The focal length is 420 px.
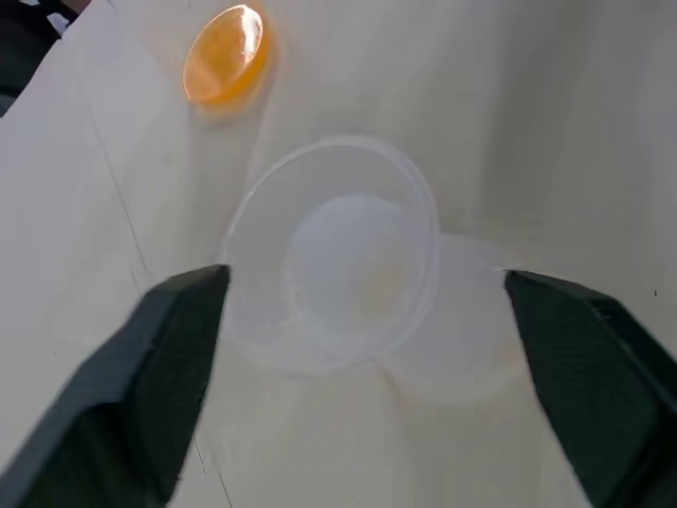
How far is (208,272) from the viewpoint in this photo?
3.68 inches

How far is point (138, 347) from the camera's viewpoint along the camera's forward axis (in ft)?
0.202

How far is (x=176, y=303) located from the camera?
7.0cm

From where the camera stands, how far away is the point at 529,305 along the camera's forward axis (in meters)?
0.094

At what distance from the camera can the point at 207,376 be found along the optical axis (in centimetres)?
8.7

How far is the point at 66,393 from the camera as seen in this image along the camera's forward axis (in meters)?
0.057
